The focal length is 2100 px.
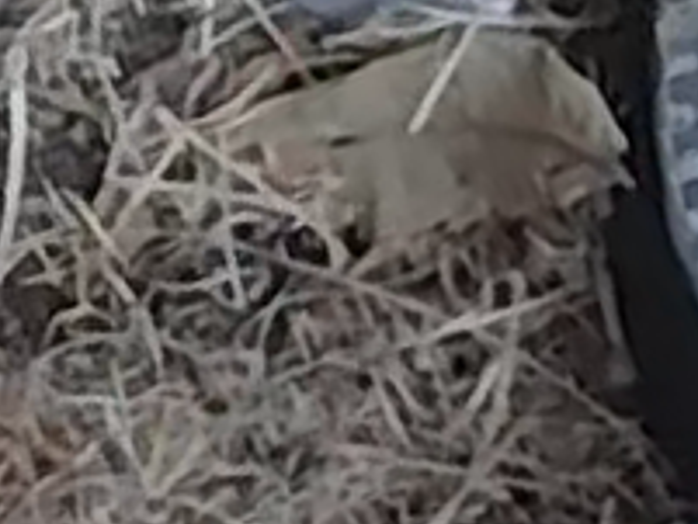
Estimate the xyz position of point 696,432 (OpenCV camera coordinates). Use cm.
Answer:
(13.8, 6.8, 87.0)

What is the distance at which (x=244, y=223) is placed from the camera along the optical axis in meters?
0.878

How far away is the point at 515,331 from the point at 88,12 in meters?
0.224

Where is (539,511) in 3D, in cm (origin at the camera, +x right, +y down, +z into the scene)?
(7.5, 9.9, 85.8)

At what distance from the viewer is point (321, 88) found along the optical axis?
0.872 meters

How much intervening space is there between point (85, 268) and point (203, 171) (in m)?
0.064

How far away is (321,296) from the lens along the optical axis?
877 millimetres

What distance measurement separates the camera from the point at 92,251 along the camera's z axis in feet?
2.871

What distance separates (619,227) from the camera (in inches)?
35.09

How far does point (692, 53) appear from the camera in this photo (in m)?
0.796

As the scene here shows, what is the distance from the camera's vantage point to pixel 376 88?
2.849 feet

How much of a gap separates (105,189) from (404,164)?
0.125 meters

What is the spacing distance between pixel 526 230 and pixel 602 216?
42mm

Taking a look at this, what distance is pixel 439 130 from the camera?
874 millimetres

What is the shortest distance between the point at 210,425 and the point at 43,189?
13.3 cm

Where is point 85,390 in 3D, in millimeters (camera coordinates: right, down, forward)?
(-105, 51, 834)

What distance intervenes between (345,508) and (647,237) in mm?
167

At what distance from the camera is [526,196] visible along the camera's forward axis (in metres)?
0.850
